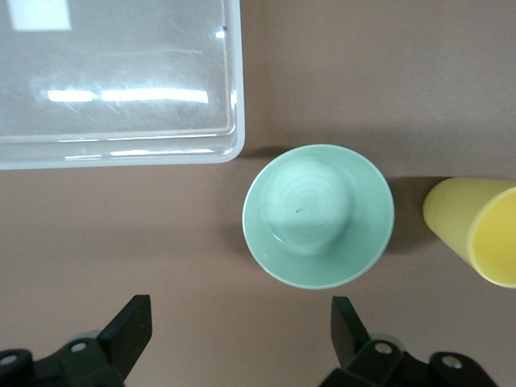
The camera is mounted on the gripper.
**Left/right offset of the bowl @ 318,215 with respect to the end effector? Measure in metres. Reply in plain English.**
Laterally, the bowl @ 318,215 lies away from the gripper tips by 0.064 metres to the right.

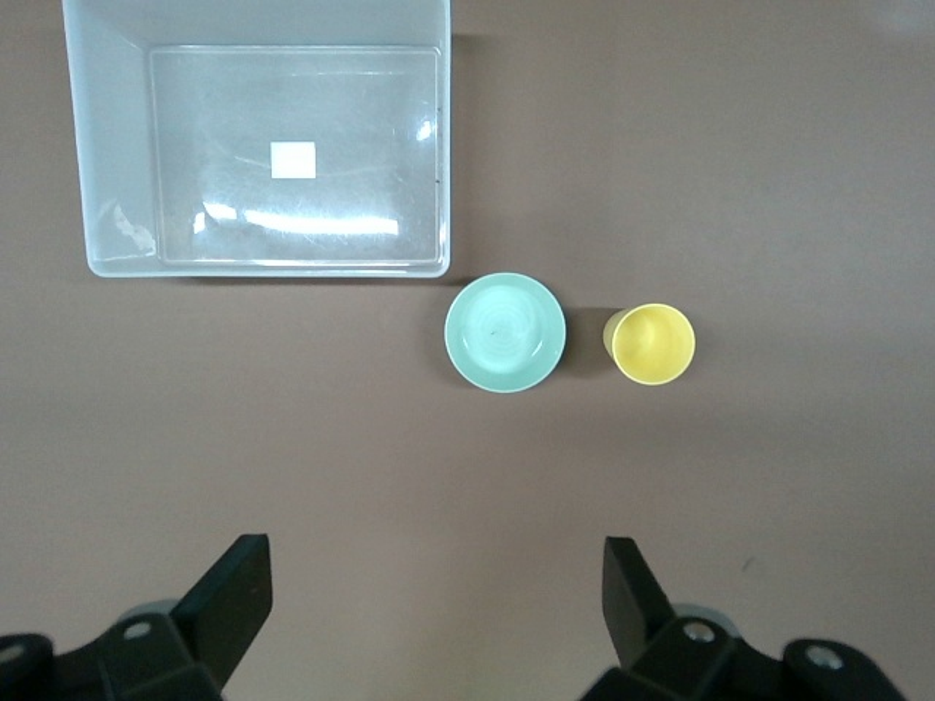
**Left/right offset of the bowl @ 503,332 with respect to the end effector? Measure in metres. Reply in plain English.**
Laterally, the bowl @ 503,332 lies away from the gripper tips by 0.043 metres to the right.

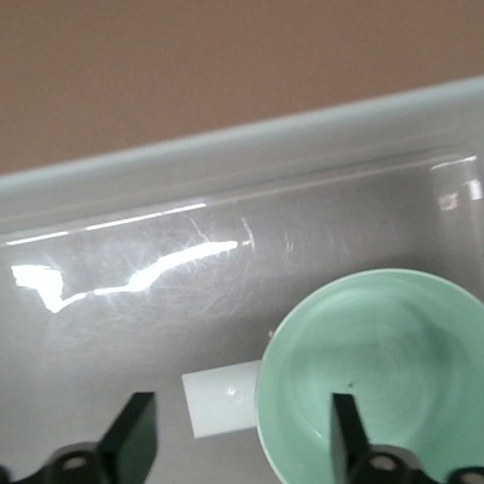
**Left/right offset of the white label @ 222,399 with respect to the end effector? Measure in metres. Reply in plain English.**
Laterally, the white label @ 222,399 lies away from the gripper tips by 0.017 metres to the left.

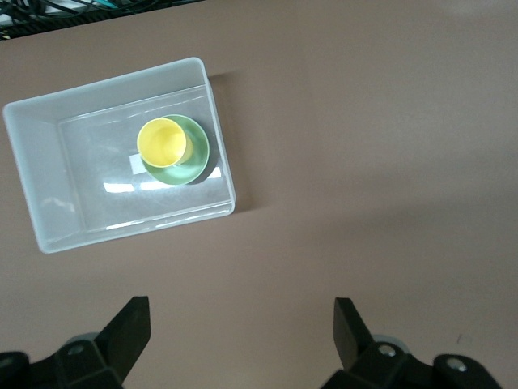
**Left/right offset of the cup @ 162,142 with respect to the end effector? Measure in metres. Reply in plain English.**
Laterally, the cup @ 162,142 lies away from the gripper tips by 0.150 metres to the left.

